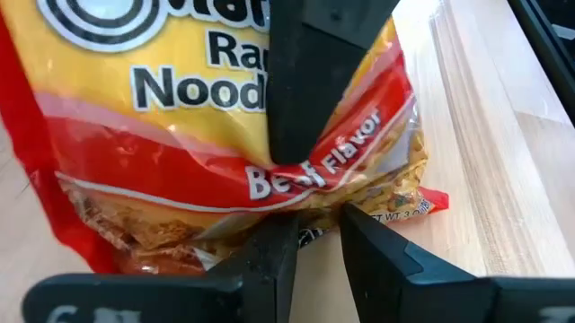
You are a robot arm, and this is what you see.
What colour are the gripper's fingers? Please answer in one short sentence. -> The gripper's fingers are black.
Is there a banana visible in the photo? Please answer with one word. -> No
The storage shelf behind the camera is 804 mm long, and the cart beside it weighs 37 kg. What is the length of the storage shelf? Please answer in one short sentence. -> The storage shelf is 804 mm long.
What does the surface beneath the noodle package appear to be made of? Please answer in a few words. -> Light-coloured wood
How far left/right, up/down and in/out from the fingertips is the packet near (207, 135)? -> left by 3.0 cm; up by 3.8 cm; back by 2.9 cm
